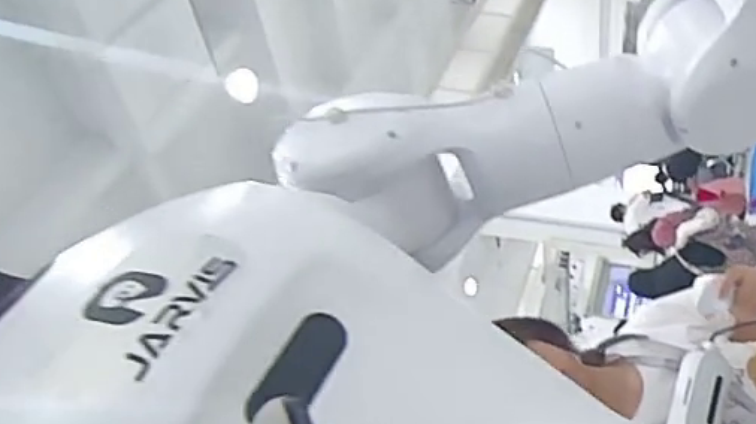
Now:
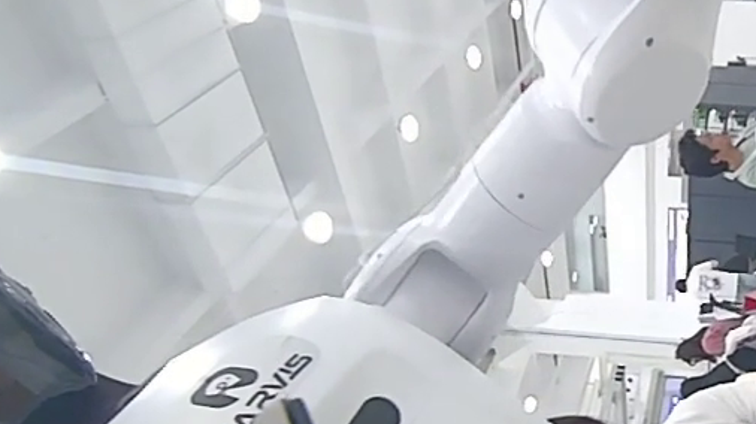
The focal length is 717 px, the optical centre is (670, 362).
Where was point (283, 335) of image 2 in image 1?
[200, 231]
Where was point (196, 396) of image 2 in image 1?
[90, 308]
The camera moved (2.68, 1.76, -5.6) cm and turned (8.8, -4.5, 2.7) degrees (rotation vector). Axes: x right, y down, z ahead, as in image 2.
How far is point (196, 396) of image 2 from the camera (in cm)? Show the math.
Same point in image 1: (90, 308)
Lens distortion: too large to triangulate
Depth by eye ≈ 38.1 cm
